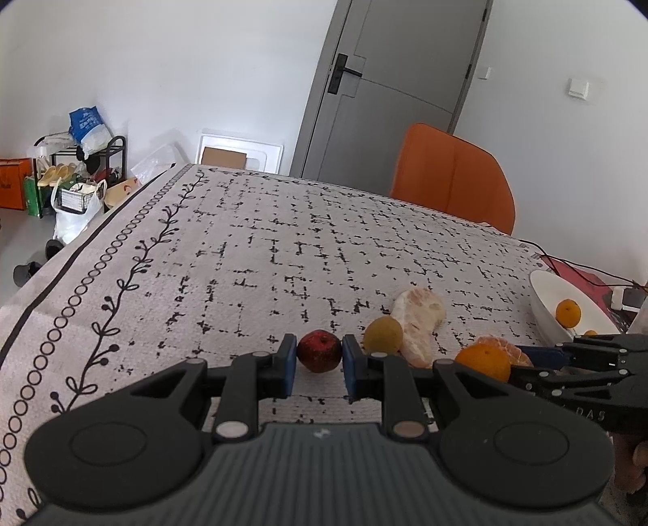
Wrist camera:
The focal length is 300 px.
In camera coordinates, the spot at (361, 114) has a depth of 1.50m.
The spot at (132, 126) sits 1.35m from the camera.
The 3D distance between the spot at (281, 58) and the spot at (568, 389) comes to 1.70m.
Measured from the camera, the spot at (135, 367) is 0.14m away.
Relative to the camera, the spot at (281, 58) sits at a depth of 1.29m.
From the spot at (361, 114) to the spot at (69, 320) it is 1.67m.
Weighing the spot at (69, 320) against the spot at (425, 122) for camera distance, the nearer is the spot at (69, 320).
The spot at (568, 389) sits 0.13m from the camera.
